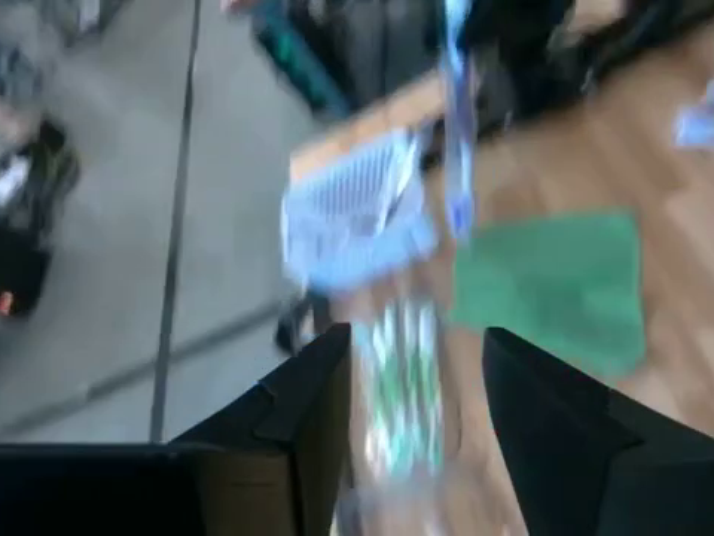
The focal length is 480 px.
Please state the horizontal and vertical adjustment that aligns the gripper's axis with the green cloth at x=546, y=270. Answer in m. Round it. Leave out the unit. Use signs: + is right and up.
0.17, -0.12
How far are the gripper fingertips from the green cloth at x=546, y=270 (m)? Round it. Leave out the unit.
0.44
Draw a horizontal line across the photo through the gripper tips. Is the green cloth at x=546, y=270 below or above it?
above
